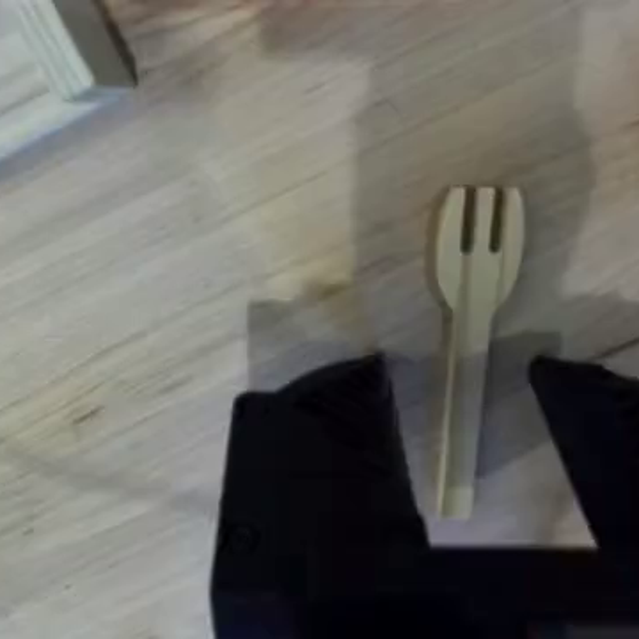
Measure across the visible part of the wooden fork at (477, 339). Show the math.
True span: about 9.0 cm
Edges: (477, 185), (477, 455)
Span in the image = 455 - 185 = 270 px
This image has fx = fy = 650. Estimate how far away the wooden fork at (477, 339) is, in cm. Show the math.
Depth = focal length * true span / span in the image = 650 * 9.0 / 270 = 21.7 cm
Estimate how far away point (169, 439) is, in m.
0.21
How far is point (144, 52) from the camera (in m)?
0.17
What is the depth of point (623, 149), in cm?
18.9
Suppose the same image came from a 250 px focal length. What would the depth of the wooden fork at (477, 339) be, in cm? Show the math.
Depth = focal length * true span / span in the image = 250 * 9.0 / 270 = 8.3 cm
